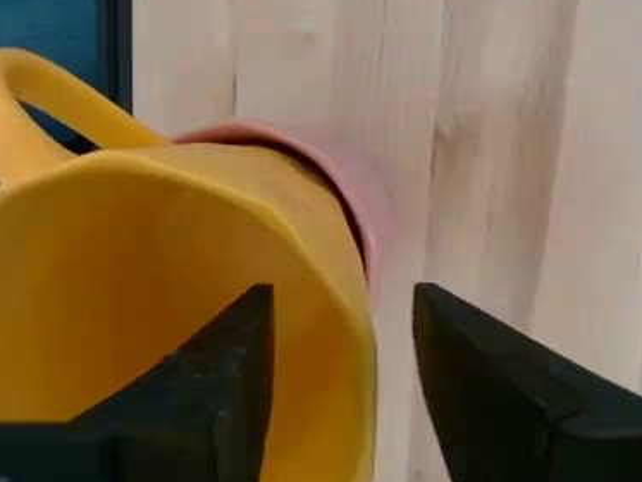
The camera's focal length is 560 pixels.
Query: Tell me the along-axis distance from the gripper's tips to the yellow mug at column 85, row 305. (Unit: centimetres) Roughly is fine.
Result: The gripper's remaining advance to be level with the yellow mug at column 85, row 305 is 1 centimetre.
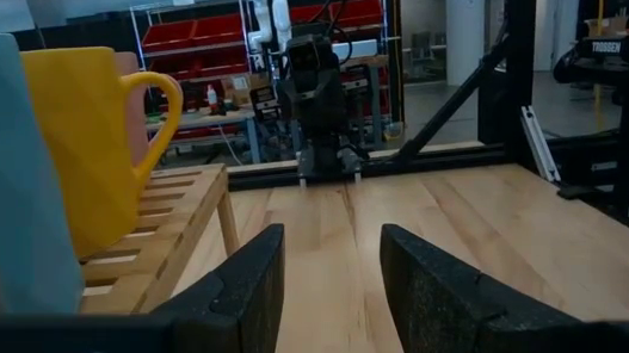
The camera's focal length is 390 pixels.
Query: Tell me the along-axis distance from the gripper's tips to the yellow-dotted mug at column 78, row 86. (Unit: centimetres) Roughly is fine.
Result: The gripper's remaining advance to be level with the yellow-dotted mug at column 78, row 86 is 8 centimetres.
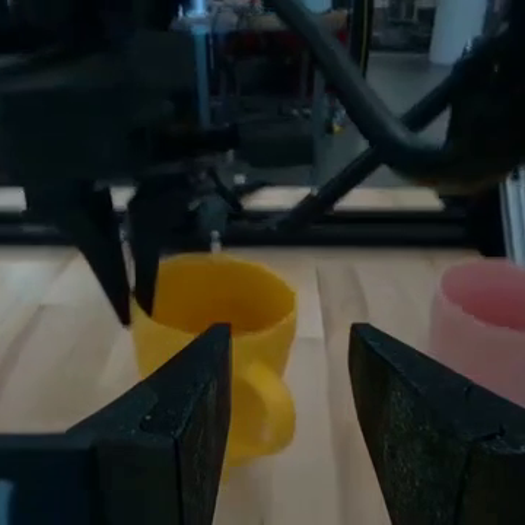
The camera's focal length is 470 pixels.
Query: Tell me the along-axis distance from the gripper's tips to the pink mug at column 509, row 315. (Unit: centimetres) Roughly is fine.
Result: The gripper's remaining advance to be level with the pink mug at column 509, row 315 is 21 centimetres.
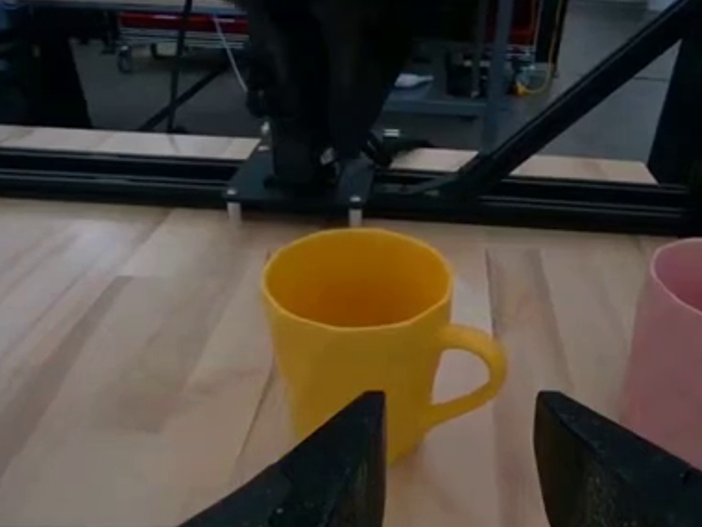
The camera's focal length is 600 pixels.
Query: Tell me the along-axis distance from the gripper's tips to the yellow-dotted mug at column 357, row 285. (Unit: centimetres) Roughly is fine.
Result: The gripper's remaining advance to be level with the yellow-dotted mug at column 357, row 285 is 20 centimetres.
